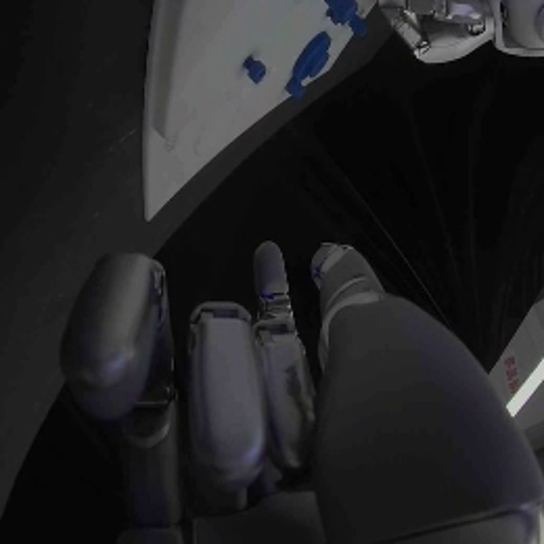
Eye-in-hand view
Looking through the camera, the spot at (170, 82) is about 14.0 centimetres away.
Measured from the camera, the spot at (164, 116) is 15.9 centimetres away.
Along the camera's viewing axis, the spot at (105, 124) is 14.5 centimetres out.
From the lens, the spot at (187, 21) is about 11.5 centimetres away.
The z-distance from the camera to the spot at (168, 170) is 24.2 centimetres.
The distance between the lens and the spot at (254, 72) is 19.4 centimetres.
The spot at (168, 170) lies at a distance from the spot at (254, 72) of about 10.0 centimetres.
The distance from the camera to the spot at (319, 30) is 28.7 centimetres.
